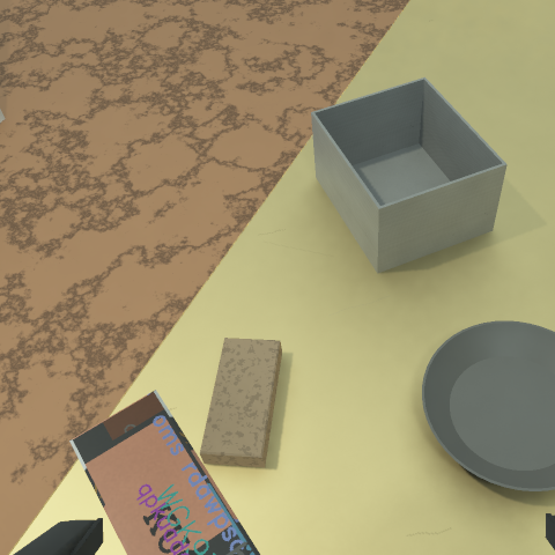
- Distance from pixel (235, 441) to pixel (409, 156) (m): 0.232 m
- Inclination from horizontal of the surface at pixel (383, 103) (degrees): 90°
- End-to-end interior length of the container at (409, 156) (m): 0.088 m
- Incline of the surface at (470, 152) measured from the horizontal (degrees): 90°
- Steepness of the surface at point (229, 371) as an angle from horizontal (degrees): 0°
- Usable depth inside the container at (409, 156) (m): 0.051 m
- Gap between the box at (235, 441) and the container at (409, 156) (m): 0.075 m
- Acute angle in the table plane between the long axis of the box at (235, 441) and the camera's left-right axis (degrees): 82°
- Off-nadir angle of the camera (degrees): 40°
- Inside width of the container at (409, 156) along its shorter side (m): 0.075 m
